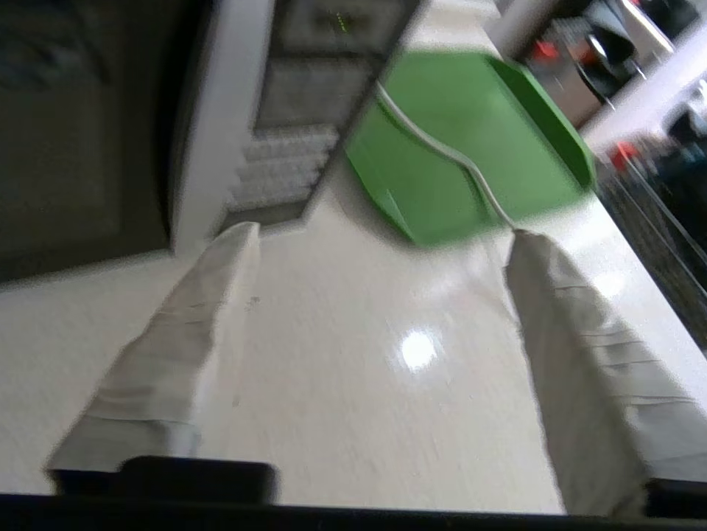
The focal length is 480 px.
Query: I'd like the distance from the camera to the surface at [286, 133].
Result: 285 mm
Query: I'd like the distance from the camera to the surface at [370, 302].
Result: 449 mm
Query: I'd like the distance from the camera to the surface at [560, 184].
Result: 679 mm
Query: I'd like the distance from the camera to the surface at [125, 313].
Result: 351 mm
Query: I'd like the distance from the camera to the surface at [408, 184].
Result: 551 mm
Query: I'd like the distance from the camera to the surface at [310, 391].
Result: 382 mm
